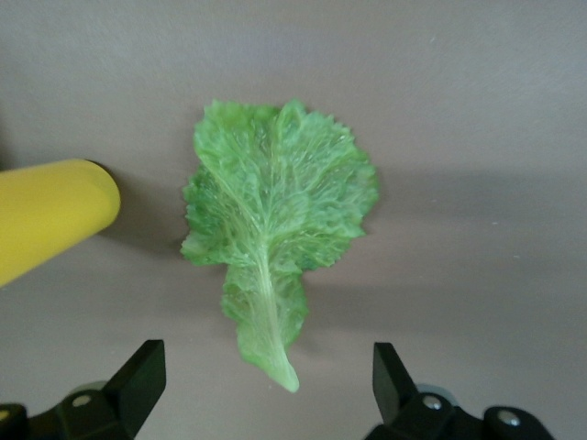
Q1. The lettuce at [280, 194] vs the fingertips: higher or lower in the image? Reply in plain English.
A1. The lettuce at [280, 194] is higher in the image.

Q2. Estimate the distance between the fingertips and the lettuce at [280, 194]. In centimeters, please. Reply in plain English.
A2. The lettuce at [280, 194] lies roughly 8.6 cm from the fingertips.

